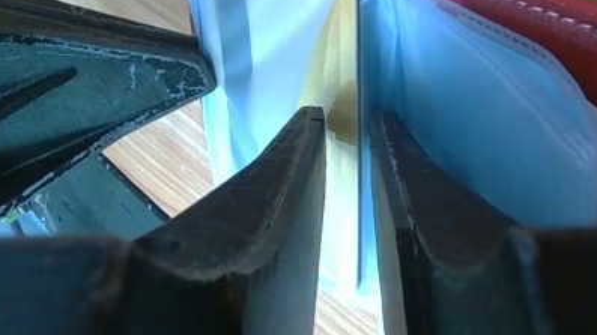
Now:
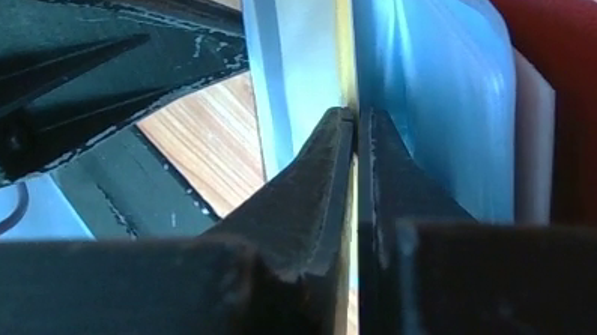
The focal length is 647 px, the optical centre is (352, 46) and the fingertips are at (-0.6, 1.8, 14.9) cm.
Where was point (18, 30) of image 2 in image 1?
out of view
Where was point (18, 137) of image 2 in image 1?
out of view
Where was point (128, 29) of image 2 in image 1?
[51, 64]
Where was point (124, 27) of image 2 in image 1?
[46, 63]
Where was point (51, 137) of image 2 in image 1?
out of view
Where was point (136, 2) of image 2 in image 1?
[52, 33]
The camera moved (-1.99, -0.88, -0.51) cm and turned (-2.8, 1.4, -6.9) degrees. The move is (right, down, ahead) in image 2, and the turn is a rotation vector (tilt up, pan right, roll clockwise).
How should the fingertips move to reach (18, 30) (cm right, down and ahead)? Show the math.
Same point in image 1: out of view, so can't triangulate
Depth ≈ 16.5 cm
Right of the camera = (x - centre x) · depth / focal length = (18 - 352) · 16.5 / 647 = -8.5 cm
Down from the camera = (y - centre y) · depth / focal length = (30 - 46) · 16.5 / 647 = -0.4 cm
Offset = (right, down, depth) - fingertips = (-8.5, -0.4, 16.5) - (-0.6, 1.8, 14.9) = (-7.9, -2.2, 1.6) cm
Would the fingertips close on that exact spot? no
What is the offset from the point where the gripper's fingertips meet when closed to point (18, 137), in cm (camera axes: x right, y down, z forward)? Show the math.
Same point in image 1: out of view, so can't triangulate
Depth ≈ 17.9 cm
Right of the camera = (x - centre x) · depth / focal length = (18 - 352) · 17.9 / 647 = -9.2 cm
Down from the camera = (y - centre y) · depth / focal length = (137 - 46) · 17.9 / 647 = 2.5 cm
Offset = (right, down, depth) - fingertips = (-9.2, 2.5, 17.9) - (-0.6, 1.8, 14.9) = (-8.6, 0.7, 3.0) cm
Would the fingertips close on that exact spot? no
